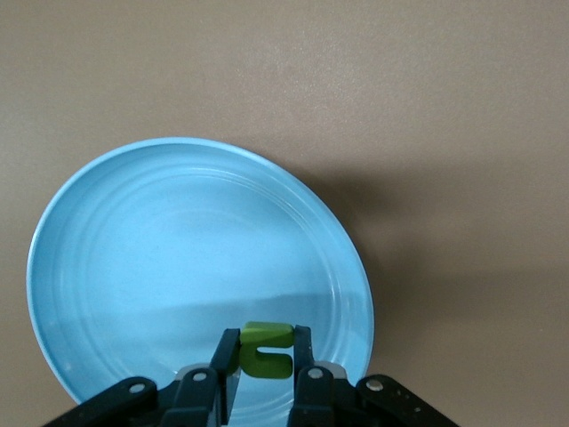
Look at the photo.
From where the camera stands, is the surface at (47, 337) or the surface at (308, 53) closer? the surface at (308, 53)
From where the camera stands, is the surface at (98, 413) or the blue plate at (178, 249) closer? the surface at (98, 413)
Camera-to-surface at (289, 197) range? 174 millimeters
Estimate how far from the lens the surface at (518, 120) is. 173 millimeters
camera to the surface at (363, 214) distance pls 191 millimeters
how far away is the surface at (354, 318) from the camera in this shot 183 millimeters
